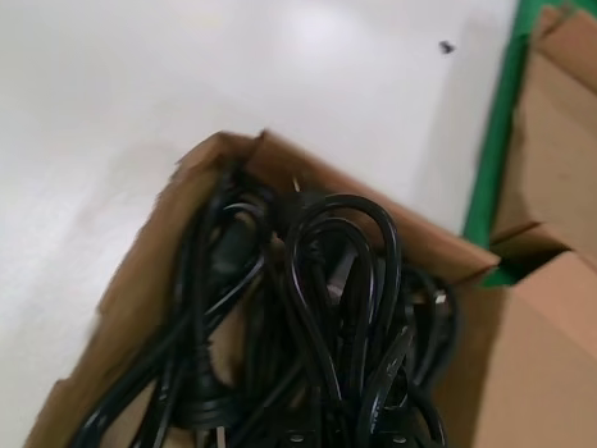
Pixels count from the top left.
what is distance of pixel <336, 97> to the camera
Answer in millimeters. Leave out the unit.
392
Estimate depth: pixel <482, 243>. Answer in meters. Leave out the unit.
0.378
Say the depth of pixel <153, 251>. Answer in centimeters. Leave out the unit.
27.6
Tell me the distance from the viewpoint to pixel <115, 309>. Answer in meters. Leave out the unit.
0.259
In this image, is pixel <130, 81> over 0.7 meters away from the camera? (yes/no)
no
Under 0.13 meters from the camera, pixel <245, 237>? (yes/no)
no
